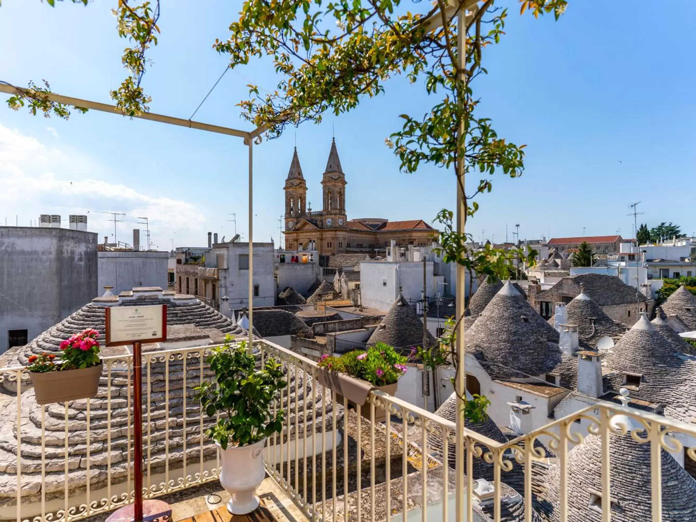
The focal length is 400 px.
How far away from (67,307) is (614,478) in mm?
18010

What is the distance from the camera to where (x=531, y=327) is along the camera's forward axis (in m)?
14.6

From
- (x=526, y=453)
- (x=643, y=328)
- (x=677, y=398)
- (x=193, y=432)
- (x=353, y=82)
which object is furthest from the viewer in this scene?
(x=643, y=328)

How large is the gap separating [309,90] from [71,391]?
241cm

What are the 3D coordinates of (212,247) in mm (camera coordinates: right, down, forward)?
(-9769, -972, 28709)

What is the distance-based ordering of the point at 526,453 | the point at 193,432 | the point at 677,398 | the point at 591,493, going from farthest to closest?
the point at 677,398 → the point at 591,493 → the point at 193,432 → the point at 526,453

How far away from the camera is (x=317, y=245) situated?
52.3m

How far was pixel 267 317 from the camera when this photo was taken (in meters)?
17.8

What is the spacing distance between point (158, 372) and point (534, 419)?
33.6 feet

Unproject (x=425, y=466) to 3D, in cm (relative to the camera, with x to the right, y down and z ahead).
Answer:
(35, 92, 183)

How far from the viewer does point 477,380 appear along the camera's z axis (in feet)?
43.9

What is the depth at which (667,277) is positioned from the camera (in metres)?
37.7

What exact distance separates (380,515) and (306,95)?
2.75 m

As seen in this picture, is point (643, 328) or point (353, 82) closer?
point (353, 82)

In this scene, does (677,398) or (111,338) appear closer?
(111,338)

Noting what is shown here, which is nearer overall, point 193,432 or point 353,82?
point 353,82

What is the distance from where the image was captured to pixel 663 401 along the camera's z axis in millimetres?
10653

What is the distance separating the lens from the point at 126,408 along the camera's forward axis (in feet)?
13.6

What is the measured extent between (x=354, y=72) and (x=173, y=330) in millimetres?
5221

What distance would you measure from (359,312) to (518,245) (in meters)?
21.6

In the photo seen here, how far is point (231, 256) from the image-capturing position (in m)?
24.2

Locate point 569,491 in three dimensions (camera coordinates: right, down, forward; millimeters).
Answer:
(3256, 3400, 6086)

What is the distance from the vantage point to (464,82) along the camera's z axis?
5.15 feet
